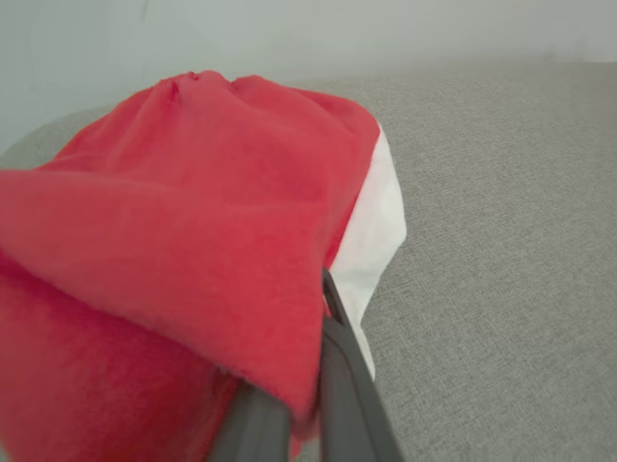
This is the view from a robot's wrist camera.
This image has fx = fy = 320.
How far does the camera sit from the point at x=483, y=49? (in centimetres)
50.0 cm.
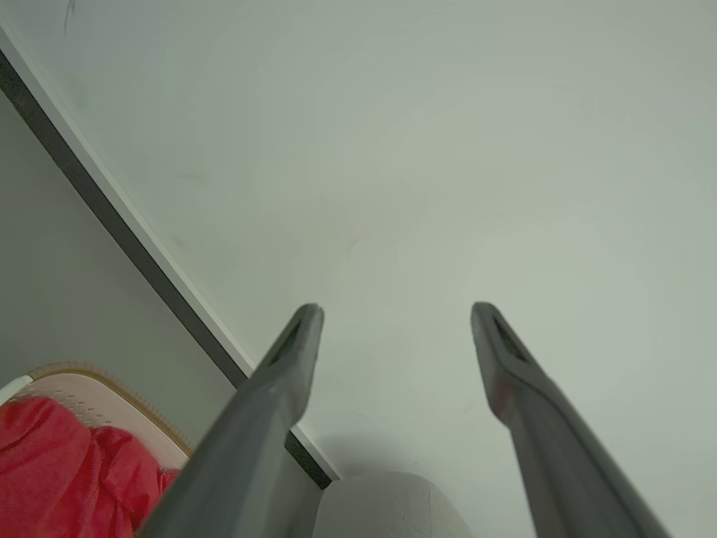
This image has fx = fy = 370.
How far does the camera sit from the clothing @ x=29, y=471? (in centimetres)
34.3 cm.
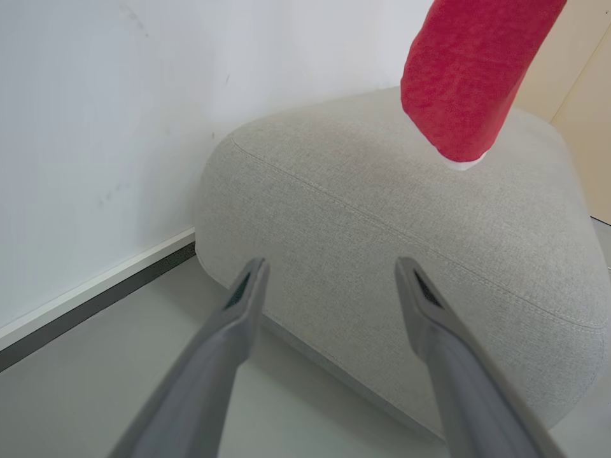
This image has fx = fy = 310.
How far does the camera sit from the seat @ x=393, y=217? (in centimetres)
35.1 cm.
